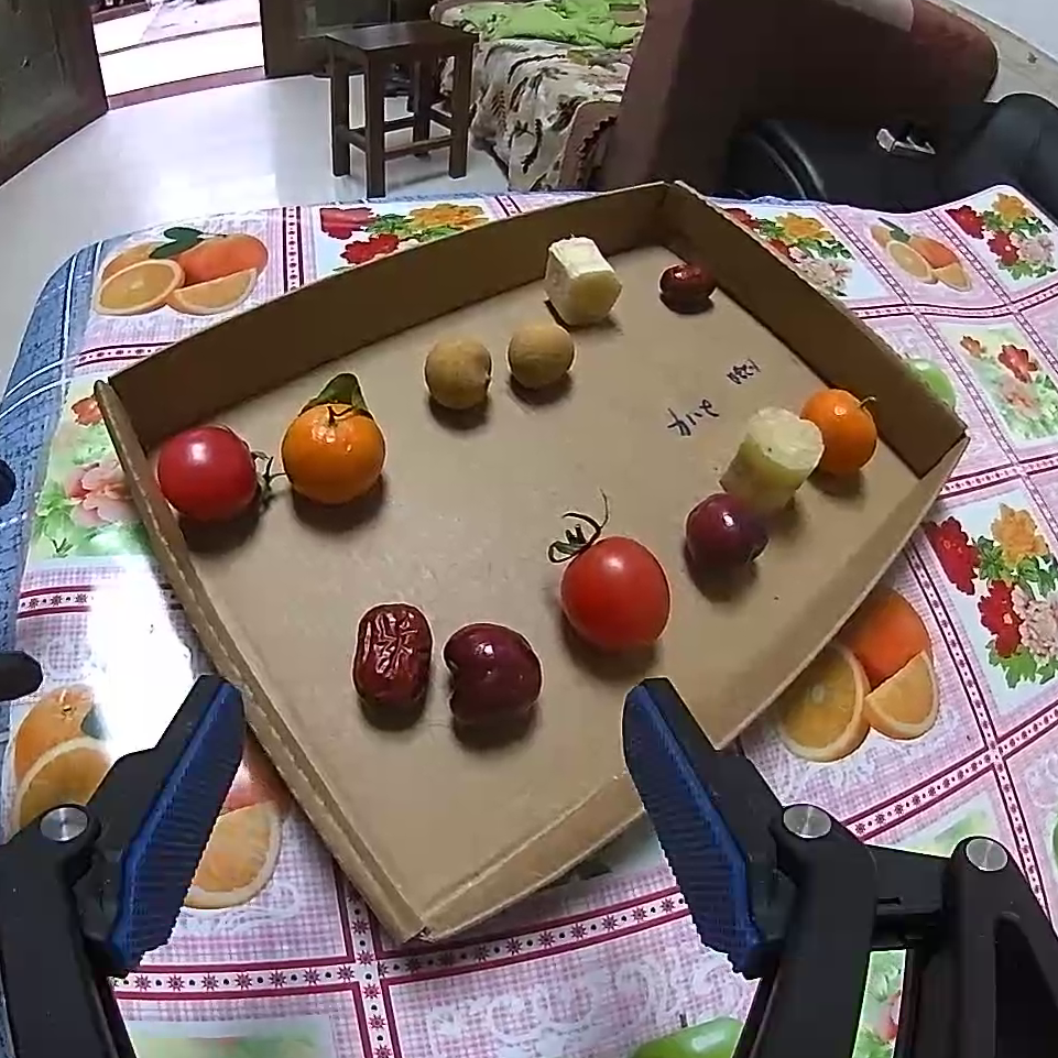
width of the wrinkly date in scene: 21 mm
which nearer the tomato at (206, 475) vs the fruit tray: the fruit tray
lens-to-wrinkly date distance: 183 mm
